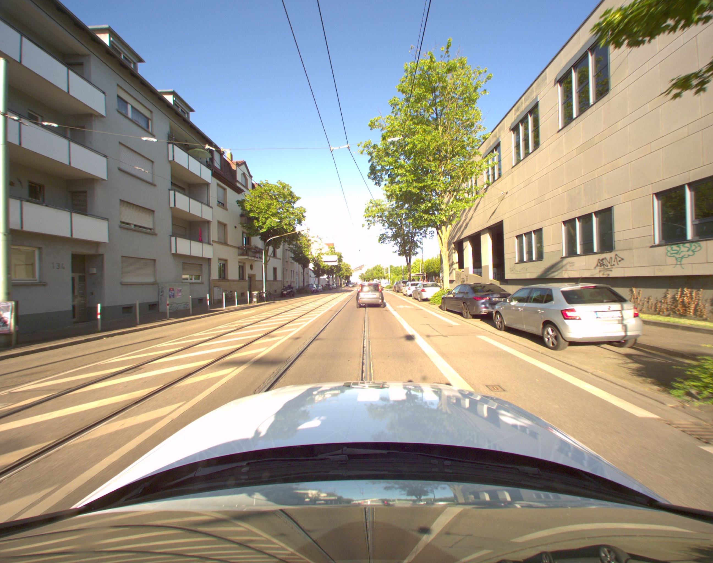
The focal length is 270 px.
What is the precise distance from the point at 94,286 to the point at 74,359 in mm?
8562

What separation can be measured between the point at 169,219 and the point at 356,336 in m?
15.9

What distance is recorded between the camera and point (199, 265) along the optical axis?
1959 centimetres

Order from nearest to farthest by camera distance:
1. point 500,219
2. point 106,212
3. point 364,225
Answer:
point 106,212 < point 500,219 < point 364,225

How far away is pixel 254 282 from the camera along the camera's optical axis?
29.0 meters

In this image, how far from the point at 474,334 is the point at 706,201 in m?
8.96

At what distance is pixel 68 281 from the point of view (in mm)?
10818

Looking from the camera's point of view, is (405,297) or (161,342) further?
(405,297)

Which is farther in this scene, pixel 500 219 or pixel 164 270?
pixel 500 219

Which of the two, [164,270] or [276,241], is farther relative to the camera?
[276,241]

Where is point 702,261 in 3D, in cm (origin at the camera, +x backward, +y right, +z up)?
(-729, 933, 49)

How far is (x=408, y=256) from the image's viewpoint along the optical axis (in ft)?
104

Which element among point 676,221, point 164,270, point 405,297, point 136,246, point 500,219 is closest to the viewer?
point 676,221

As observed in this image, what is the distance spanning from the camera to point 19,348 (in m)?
7.34

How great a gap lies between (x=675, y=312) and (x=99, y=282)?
22.1 meters

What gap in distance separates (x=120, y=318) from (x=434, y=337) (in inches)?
585

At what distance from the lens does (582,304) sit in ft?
18.4

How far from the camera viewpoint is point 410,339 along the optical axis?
7116 millimetres

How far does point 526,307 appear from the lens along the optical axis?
701 centimetres

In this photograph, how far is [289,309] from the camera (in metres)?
15.8

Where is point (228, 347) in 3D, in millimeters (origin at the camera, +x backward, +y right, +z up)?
(-6503, -3243, -1632)

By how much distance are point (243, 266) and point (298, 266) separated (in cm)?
2188

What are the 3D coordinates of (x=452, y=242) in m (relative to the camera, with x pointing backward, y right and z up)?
(-28.22, 9.60, 3.94)
